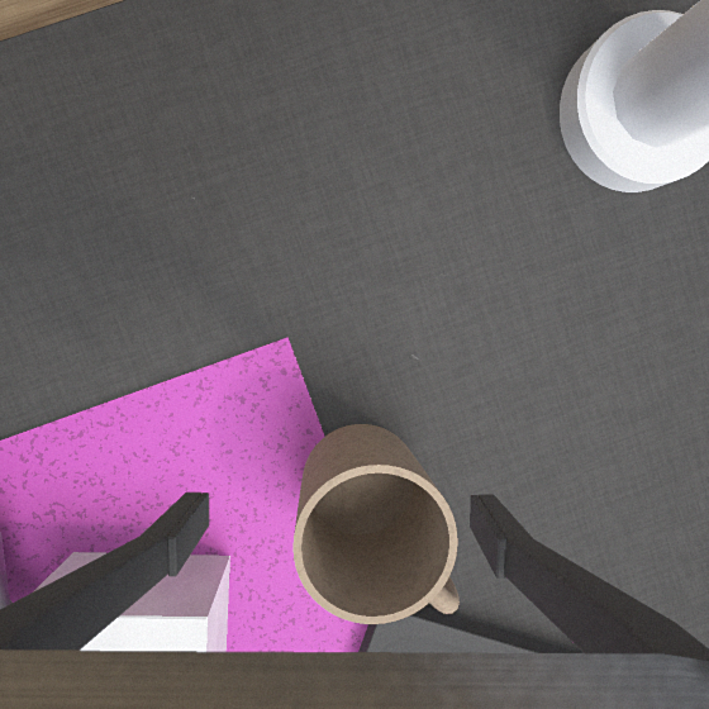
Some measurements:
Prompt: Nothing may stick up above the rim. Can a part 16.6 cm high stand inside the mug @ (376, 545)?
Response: no

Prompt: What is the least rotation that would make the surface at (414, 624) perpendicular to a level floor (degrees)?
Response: 88 degrees

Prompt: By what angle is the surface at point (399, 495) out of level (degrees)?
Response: 0 degrees

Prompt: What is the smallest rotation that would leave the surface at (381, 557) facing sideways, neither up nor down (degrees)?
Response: 1 degree

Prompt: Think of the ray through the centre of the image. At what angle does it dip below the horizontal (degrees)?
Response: 84 degrees

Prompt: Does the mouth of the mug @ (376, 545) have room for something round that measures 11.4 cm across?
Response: no

